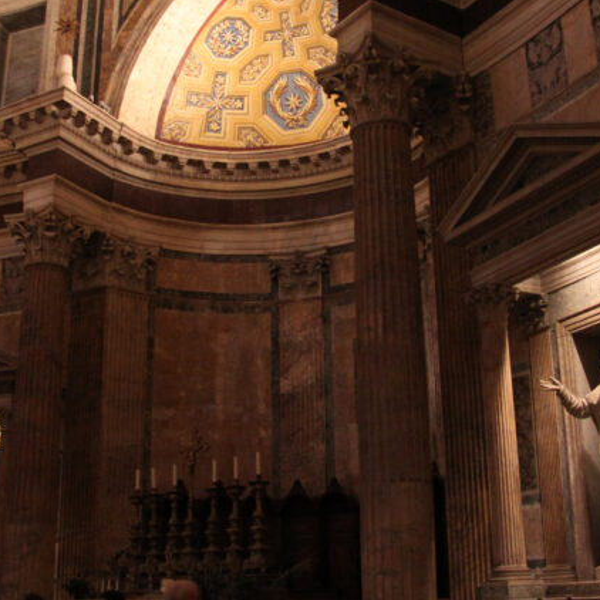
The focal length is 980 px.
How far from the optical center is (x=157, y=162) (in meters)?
18.0

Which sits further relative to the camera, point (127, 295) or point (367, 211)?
point (127, 295)

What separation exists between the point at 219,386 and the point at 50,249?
158 inches

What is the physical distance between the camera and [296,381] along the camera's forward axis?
17.7m

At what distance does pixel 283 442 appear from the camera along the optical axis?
1748cm

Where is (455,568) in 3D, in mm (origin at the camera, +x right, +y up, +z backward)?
(1635, -2811, -10371)

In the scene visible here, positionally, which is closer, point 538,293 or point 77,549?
point 538,293

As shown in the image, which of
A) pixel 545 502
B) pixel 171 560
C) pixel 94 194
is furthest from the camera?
pixel 94 194

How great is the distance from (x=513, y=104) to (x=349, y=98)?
187 centimetres

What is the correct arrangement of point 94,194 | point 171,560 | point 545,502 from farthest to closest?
point 94,194
point 171,560
point 545,502

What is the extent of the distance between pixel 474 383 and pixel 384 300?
136cm

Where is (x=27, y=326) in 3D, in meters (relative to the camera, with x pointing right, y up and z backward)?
(-4.27, -0.41, -15.39)

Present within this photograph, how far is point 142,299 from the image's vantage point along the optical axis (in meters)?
17.2

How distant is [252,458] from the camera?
17.5m

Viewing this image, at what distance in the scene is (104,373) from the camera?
16251 millimetres

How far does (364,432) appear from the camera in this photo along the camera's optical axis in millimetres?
10122

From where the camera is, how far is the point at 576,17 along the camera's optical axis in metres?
10.4

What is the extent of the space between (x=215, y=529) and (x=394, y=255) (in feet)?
19.0

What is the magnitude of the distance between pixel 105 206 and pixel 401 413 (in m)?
8.84

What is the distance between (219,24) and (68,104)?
439 cm

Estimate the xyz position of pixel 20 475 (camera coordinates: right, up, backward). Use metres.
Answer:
(-4.14, -2.60, -14.63)

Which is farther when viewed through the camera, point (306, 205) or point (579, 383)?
point (306, 205)

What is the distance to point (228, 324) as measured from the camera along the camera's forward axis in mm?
18148
